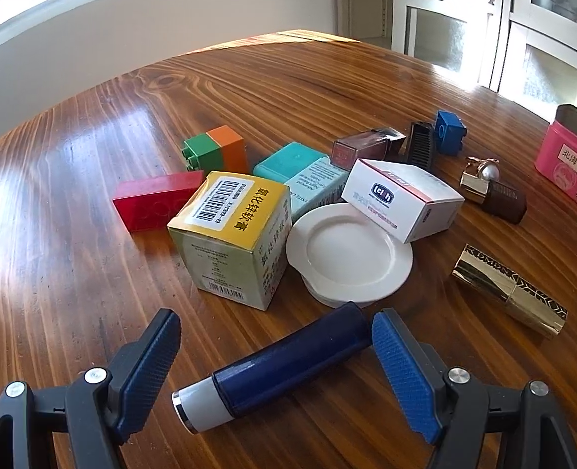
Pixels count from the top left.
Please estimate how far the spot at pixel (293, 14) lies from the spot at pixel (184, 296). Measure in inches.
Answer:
Around 57.3 in, point to point.
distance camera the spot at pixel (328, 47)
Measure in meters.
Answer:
It's about 0.544 m away.
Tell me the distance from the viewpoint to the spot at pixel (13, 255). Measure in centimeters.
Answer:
Close to 18.6 cm.
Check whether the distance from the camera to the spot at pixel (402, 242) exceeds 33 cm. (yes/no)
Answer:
no
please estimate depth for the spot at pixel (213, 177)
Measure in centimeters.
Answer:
Approximately 15.1 cm.
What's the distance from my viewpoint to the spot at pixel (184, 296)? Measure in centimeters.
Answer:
Around 16.4 cm.
